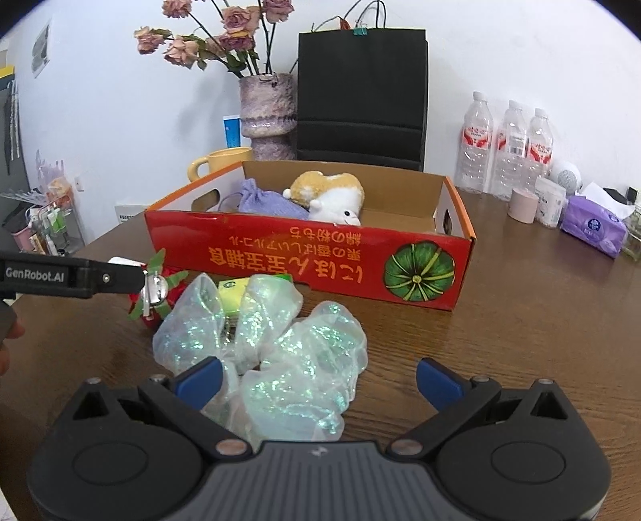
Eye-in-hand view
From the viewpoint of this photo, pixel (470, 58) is 42.5 cm away.
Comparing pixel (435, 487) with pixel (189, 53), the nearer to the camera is pixel (435, 487).
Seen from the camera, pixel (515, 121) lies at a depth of 44.2 cm.
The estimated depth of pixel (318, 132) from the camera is 53.7 cm.
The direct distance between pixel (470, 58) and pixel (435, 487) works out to 71.3 cm.
